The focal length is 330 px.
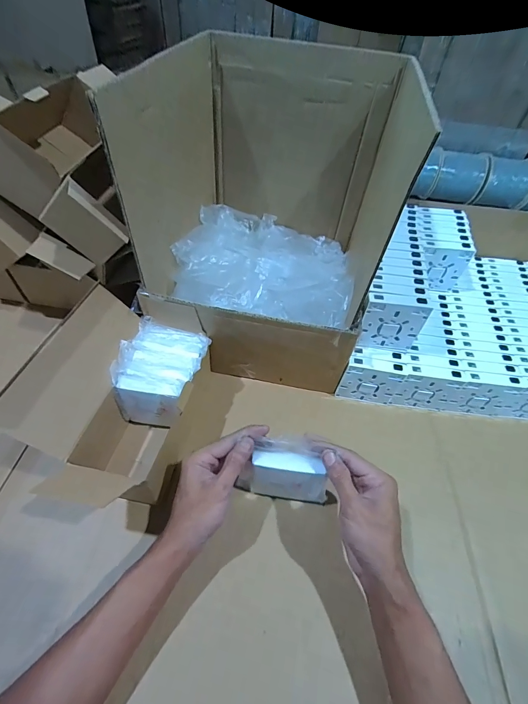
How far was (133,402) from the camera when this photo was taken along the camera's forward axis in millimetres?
441

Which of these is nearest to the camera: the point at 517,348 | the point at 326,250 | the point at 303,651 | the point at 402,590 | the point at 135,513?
the point at 402,590

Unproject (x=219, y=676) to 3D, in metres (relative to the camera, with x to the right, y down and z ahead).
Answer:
(-0.047, 0.345, 0.349)

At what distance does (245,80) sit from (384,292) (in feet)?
1.219

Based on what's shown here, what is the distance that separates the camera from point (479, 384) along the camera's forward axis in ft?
1.572

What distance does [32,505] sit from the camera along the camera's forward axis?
16.06 inches

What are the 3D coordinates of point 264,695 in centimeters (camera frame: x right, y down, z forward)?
(0.1, 35.7, 34.1)

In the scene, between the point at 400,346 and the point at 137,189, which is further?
the point at 400,346

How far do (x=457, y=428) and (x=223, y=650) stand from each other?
0.434 meters

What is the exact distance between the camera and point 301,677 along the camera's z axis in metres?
0.344

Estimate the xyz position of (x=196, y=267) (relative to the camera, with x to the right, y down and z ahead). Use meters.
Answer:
(-0.107, -0.134, 0.523)

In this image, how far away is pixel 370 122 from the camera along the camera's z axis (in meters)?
0.502

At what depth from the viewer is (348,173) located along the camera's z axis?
22.22 inches

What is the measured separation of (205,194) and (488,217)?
0.557 m

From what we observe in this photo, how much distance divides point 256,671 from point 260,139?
716 millimetres

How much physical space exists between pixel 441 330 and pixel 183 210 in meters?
0.460

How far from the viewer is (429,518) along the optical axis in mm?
424

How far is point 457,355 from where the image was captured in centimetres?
50.4

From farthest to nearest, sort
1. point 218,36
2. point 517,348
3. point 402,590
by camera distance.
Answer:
1. point 517,348
2. point 218,36
3. point 402,590

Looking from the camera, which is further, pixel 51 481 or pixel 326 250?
pixel 326 250

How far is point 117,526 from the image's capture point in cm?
40.3

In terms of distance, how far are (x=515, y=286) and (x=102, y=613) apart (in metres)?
0.787
